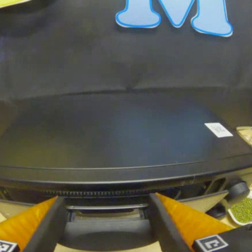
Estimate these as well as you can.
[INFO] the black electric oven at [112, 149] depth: 0.202 m
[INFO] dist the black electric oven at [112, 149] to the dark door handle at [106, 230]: 0.099 m
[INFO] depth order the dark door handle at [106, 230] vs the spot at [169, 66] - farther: The spot at [169, 66]
